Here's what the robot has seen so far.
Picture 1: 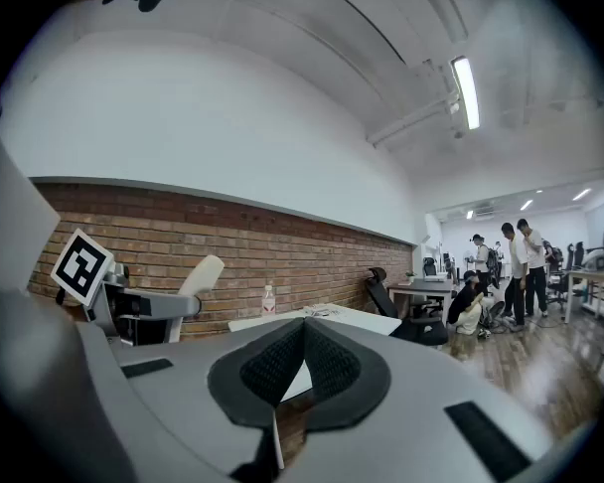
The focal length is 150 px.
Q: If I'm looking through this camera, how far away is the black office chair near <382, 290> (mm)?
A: 1457 mm
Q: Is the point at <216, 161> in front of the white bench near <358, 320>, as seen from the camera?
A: yes
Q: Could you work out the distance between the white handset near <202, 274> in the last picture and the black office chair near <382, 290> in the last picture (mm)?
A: 1694 mm
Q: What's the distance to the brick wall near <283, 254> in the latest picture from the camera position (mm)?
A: 1010 mm
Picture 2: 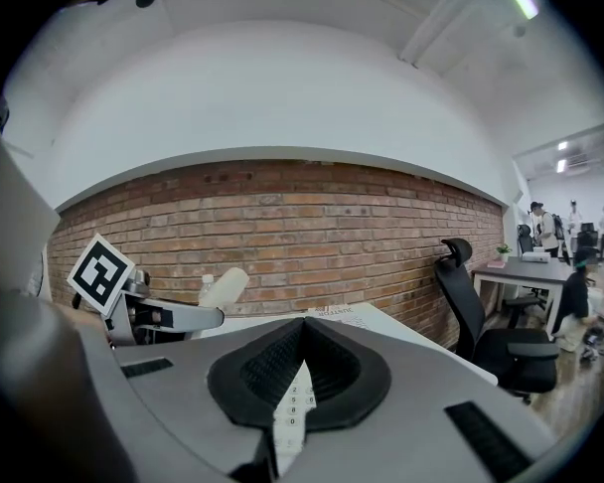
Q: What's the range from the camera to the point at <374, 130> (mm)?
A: 572 mm
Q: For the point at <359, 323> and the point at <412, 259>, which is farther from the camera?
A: the point at <412, 259>
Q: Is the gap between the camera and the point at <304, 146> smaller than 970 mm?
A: yes
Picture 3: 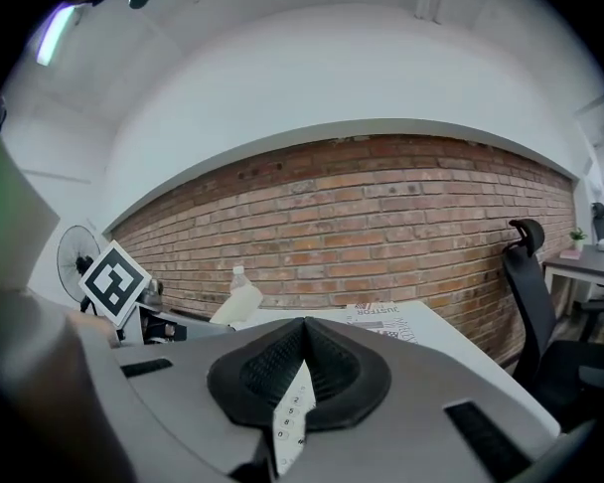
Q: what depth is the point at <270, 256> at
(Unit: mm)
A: 629 mm
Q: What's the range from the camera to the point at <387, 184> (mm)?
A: 521 mm
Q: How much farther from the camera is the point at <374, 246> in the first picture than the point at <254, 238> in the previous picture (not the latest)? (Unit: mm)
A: 1106 mm
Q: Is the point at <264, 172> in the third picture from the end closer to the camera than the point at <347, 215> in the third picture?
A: no
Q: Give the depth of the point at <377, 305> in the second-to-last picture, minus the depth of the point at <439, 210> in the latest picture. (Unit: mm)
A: 215 mm
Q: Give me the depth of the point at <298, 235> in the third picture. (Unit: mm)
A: 602 mm
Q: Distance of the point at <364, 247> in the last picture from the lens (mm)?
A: 546 mm
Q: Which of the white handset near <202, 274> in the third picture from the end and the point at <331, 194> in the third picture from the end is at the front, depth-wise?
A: the white handset near <202, 274> in the third picture from the end
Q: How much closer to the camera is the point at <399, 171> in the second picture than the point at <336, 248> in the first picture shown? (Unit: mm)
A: 624 mm
